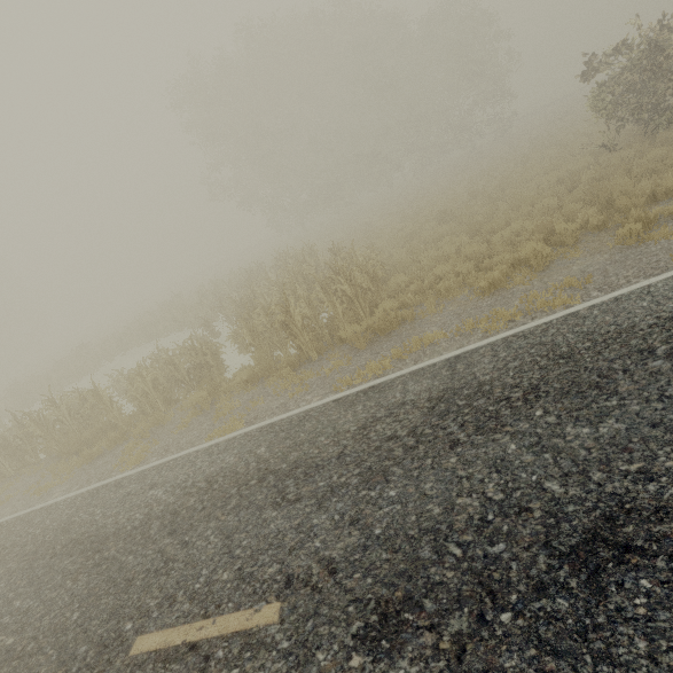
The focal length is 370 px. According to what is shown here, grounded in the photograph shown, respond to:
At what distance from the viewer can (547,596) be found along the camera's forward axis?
2.73 metres

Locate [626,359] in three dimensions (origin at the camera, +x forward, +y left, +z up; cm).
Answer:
(438, -344, -27)

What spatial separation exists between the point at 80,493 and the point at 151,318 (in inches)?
827

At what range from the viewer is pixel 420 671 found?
269cm

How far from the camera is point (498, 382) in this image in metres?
5.06

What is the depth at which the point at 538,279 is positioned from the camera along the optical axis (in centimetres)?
765

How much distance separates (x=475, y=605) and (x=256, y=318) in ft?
32.2

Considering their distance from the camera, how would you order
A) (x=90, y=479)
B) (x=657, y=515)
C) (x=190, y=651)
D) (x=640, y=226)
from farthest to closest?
(x=90, y=479)
(x=640, y=226)
(x=190, y=651)
(x=657, y=515)

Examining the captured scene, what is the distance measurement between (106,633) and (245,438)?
3178 mm

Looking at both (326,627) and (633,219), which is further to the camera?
(633,219)

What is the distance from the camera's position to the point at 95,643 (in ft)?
13.7

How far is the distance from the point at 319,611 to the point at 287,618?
33 cm

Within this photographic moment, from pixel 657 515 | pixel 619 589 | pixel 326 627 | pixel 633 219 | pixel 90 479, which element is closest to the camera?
pixel 619 589

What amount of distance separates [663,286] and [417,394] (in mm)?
3896

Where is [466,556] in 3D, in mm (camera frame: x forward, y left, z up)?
(3218, -1117, -1897)

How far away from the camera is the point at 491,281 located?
26.3 ft

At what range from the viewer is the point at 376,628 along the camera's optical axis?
305 cm

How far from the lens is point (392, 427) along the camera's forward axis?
17.1ft

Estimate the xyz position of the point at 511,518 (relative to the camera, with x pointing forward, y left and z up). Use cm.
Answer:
(333, -157, -163)

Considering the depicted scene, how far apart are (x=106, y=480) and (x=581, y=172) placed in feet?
53.6

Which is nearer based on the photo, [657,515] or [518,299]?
[657,515]

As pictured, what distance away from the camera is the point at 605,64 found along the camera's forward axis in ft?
38.7

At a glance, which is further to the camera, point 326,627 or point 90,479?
point 90,479
